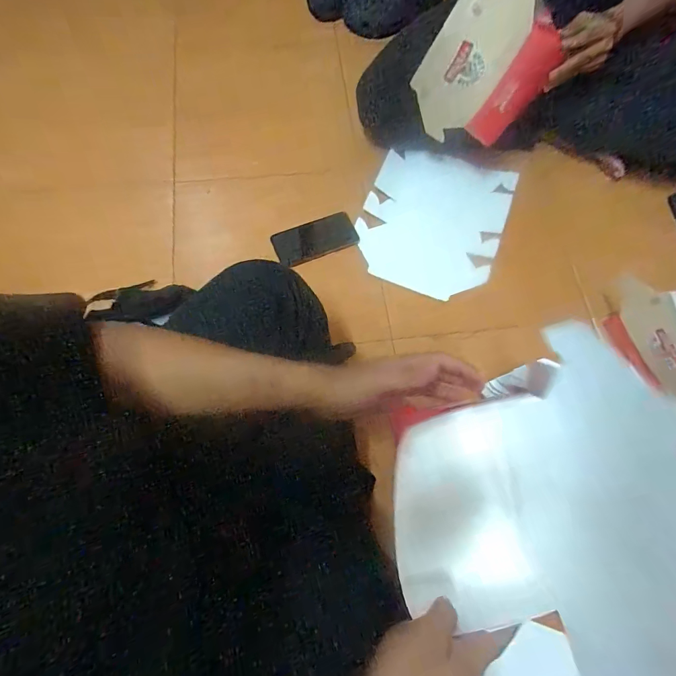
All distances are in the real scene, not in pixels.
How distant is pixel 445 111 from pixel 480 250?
0.27 meters

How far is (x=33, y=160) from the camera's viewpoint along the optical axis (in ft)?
2.64

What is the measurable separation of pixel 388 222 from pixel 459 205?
16.0cm

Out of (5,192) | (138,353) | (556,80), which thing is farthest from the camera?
(5,192)

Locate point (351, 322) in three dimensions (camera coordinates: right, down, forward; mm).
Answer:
(24, -29, 716)

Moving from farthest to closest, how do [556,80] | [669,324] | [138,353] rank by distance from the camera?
[556,80] > [669,324] > [138,353]

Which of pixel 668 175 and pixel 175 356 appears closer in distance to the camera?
pixel 175 356

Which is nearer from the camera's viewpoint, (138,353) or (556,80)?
(138,353)

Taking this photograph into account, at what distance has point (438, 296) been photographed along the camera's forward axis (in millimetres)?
766

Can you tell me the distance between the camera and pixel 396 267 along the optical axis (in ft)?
2.55

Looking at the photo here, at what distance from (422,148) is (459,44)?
24.5 cm

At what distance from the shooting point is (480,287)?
75.9 centimetres

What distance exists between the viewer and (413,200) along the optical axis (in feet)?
2.69

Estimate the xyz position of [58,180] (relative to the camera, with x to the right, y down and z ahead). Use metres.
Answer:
(-0.605, -0.341, 0.830)

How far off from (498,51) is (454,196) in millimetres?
257

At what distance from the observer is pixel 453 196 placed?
2.704 feet

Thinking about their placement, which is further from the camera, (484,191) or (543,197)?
(543,197)

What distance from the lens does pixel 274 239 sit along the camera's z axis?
78.2 cm

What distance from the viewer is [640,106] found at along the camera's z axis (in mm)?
815

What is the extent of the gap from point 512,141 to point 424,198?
0.928 ft

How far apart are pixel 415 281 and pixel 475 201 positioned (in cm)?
23.3

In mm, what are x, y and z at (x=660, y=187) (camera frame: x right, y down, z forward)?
(713, -332, 849)

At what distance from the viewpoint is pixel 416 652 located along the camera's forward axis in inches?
11.57
